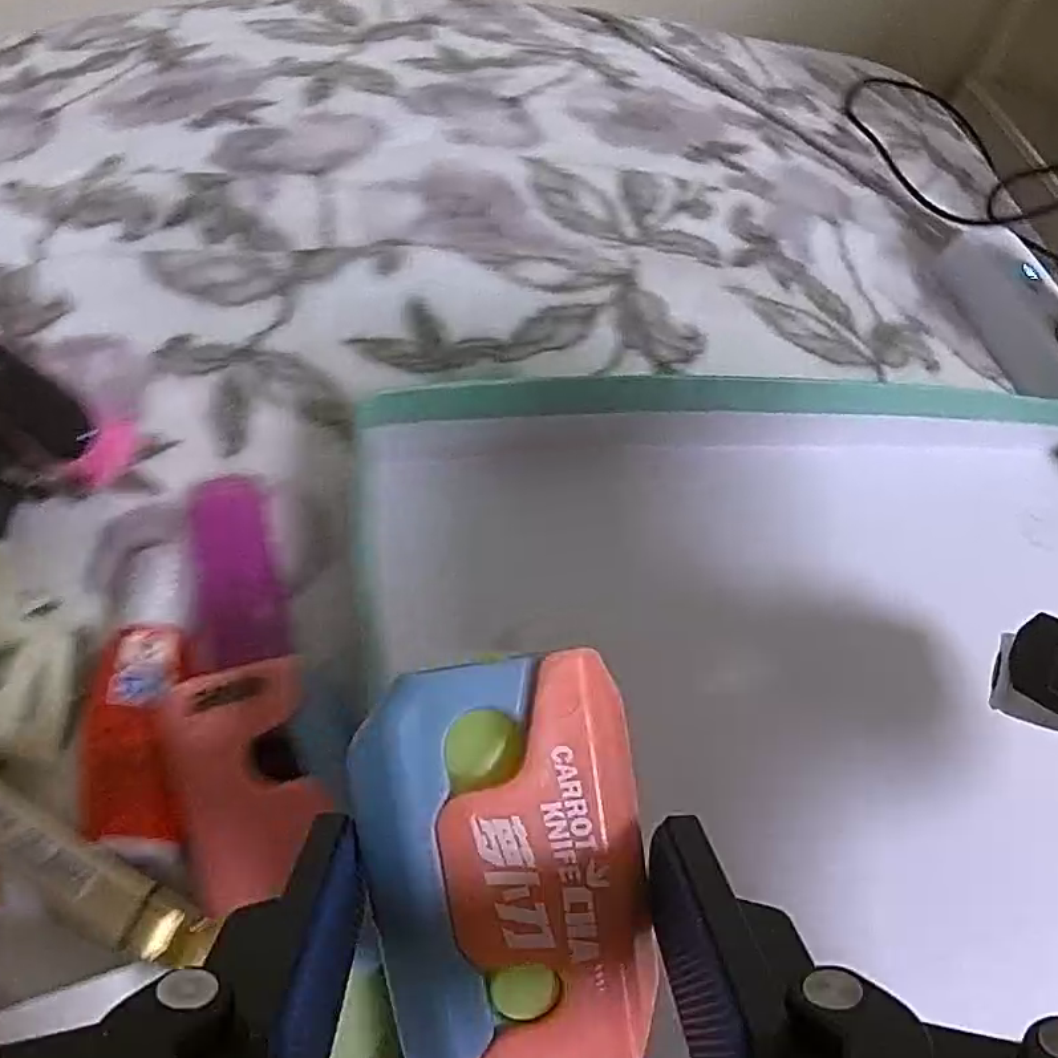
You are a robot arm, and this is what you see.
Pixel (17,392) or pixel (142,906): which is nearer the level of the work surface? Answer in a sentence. Pixel (142,906) is lower.
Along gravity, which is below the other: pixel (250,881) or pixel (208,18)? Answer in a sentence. Pixel (208,18) is lower.
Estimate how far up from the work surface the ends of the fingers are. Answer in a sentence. The drop is 61 mm.
